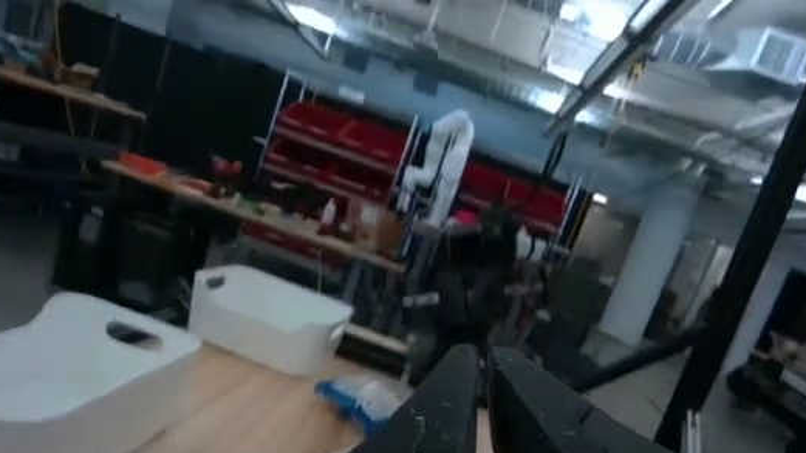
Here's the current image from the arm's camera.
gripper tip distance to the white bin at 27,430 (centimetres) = 30.1
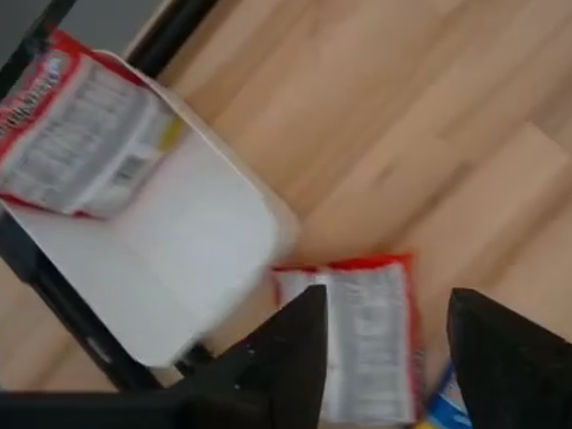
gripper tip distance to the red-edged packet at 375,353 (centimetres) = 22.0
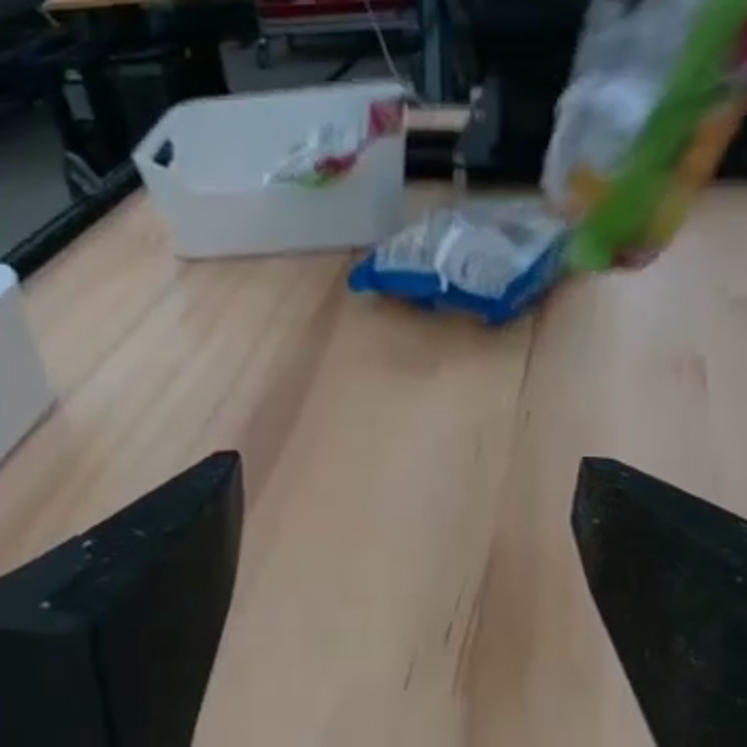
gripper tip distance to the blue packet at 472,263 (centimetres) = 31.4
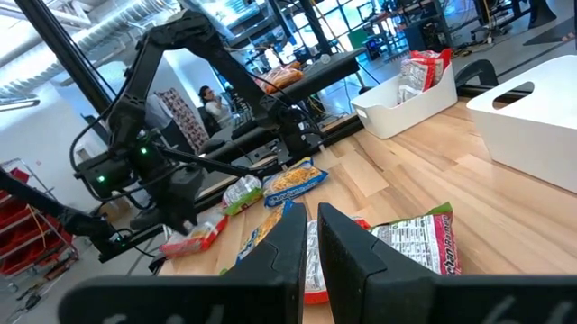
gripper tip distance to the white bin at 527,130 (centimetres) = 30.8
